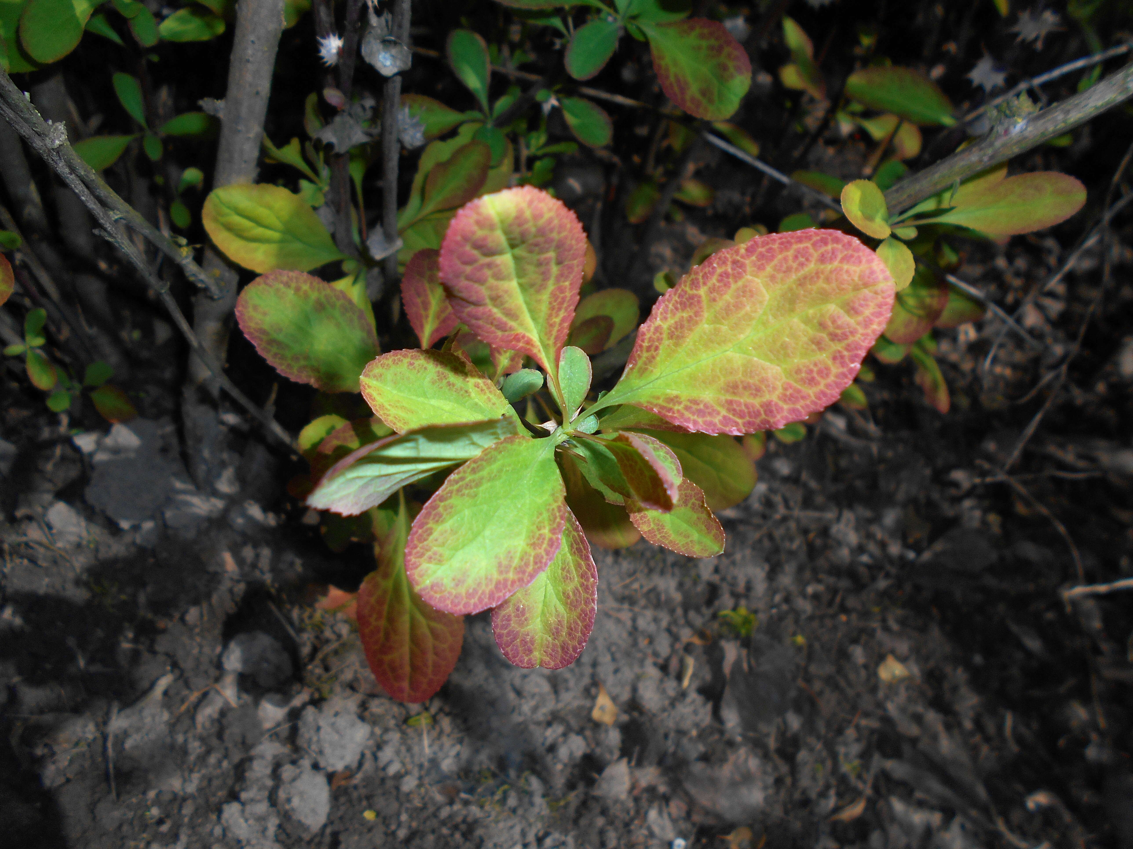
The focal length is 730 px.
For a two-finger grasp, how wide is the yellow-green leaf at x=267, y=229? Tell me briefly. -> I'd put it at 1.8 centimetres.
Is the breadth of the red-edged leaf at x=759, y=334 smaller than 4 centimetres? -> Yep.
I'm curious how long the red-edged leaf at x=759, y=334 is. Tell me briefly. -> close to 4.3 centimetres
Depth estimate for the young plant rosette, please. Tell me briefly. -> Roughly 10.8 centimetres from the viewpoint.
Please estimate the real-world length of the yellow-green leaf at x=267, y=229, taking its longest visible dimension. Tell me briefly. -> 3.1 centimetres.
